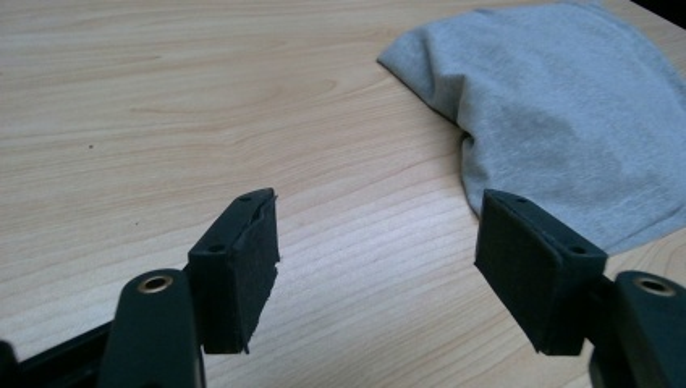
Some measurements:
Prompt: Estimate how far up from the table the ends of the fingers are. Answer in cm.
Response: 6.6 cm

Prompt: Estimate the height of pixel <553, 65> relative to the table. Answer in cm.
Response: 4.3 cm

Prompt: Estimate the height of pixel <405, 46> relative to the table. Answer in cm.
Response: 1.7 cm

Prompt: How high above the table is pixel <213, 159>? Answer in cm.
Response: 0.0 cm

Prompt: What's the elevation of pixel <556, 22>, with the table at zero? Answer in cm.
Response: 4.1 cm

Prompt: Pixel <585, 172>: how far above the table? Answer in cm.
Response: 2.5 cm

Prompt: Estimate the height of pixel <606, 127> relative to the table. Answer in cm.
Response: 3.5 cm

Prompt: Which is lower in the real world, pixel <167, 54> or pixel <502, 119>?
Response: pixel <167, 54>

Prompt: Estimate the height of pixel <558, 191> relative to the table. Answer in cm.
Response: 1.9 cm

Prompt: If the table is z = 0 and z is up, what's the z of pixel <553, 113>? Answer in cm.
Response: 4.1 cm

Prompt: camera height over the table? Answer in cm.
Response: 15.8 cm

